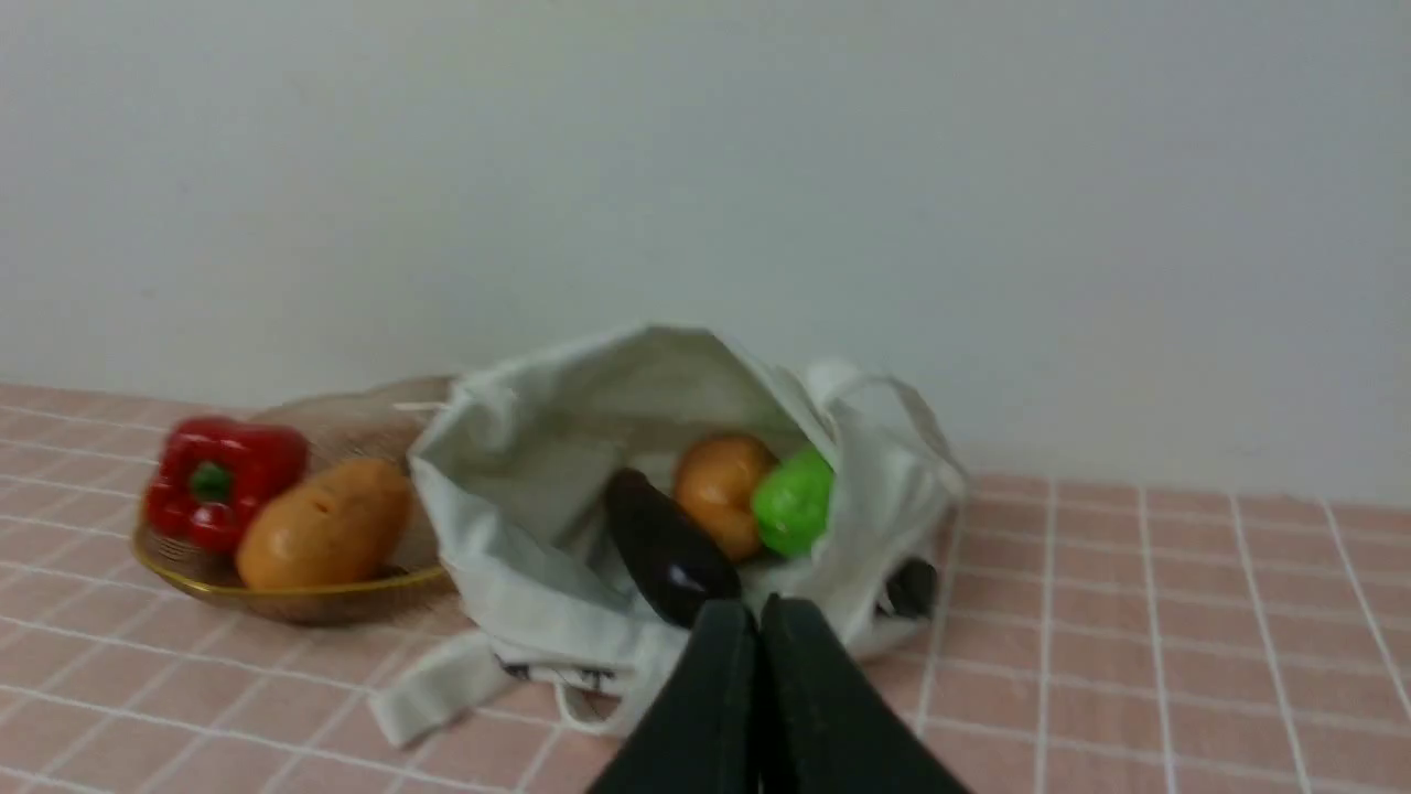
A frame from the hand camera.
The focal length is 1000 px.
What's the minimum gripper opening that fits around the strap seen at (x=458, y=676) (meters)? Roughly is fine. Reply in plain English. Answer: Measured across, the strap seen at (x=458, y=676) comes to 0.03 meters.
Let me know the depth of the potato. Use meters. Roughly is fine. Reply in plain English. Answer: From the viewpoint of this photo, the potato is 0.47 meters away.
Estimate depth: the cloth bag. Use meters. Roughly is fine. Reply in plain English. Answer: From the lens, the cloth bag is about 0.52 meters away.
